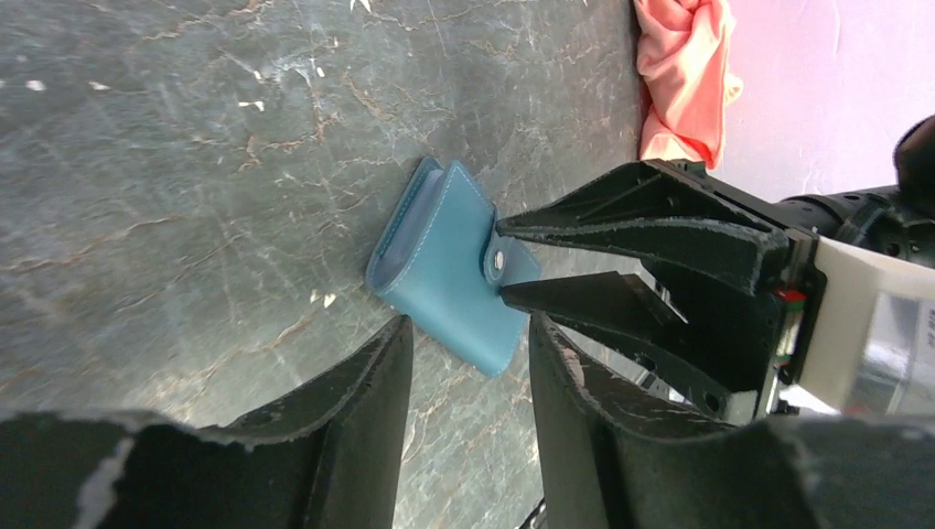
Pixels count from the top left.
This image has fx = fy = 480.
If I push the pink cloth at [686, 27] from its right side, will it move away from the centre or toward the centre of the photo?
toward the centre
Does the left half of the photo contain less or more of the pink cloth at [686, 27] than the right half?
less
